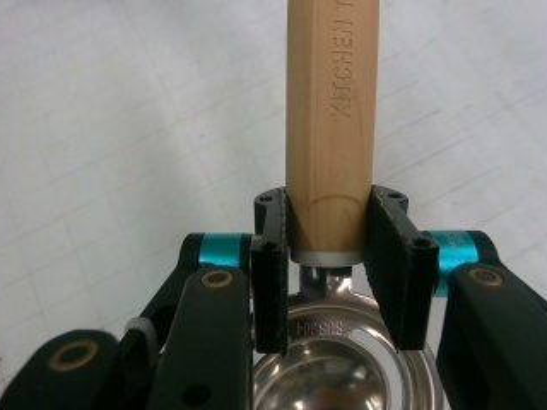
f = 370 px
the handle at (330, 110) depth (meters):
0.091
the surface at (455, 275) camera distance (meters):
0.066
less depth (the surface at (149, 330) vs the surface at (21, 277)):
surface at (149, 330)
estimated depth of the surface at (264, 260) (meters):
0.073
